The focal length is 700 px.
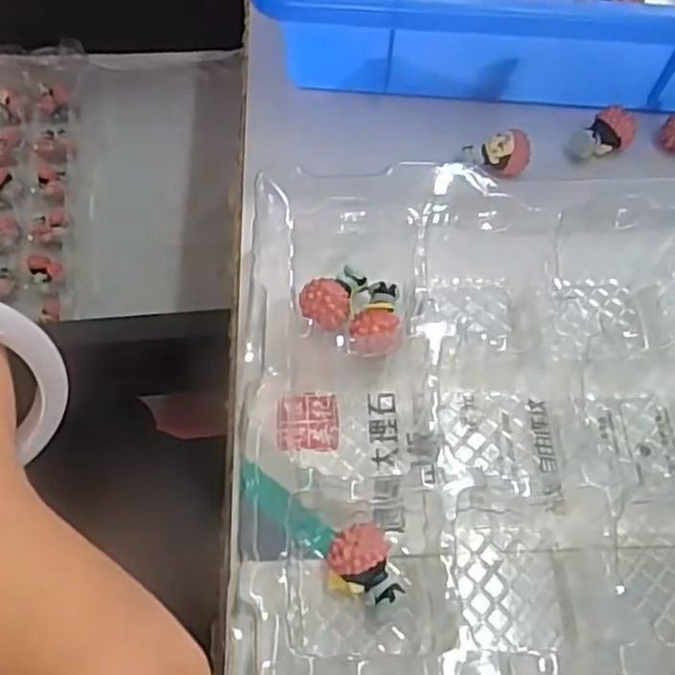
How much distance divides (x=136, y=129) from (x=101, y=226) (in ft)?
0.445

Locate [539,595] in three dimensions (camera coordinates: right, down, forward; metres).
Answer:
(0.067, 0.085, 0.230)

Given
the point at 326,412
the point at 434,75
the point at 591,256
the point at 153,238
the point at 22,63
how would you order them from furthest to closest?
the point at 22,63 → the point at 153,238 → the point at 434,75 → the point at 591,256 → the point at 326,412

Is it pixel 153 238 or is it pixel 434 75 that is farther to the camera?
pixel 153 238

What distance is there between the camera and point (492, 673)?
0.713ft

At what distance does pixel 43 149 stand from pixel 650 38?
567 millimetres

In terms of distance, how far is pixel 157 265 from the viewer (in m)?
0.639

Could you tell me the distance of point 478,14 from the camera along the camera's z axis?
0.280m

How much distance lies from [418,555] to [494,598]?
2.8cm

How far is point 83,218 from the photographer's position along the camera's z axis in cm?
63.8

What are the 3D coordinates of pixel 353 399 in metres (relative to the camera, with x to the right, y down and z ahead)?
(0.006, 0.023, 0.263)

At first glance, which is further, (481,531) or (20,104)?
(20,104)

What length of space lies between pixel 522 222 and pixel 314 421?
125 mm

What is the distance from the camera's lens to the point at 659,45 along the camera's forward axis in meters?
0.292

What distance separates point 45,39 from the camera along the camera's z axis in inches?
27.35

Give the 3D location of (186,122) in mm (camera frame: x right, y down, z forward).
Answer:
(-157, -224, 726)

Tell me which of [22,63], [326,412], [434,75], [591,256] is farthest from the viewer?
[22,63]

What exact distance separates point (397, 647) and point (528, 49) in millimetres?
245

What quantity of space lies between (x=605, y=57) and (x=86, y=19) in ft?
1.838

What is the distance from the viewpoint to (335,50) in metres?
0.313

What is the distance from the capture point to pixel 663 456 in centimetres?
25.5

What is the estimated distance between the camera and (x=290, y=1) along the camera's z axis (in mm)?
281

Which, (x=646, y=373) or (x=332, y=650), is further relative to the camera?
(x=646, y=373)
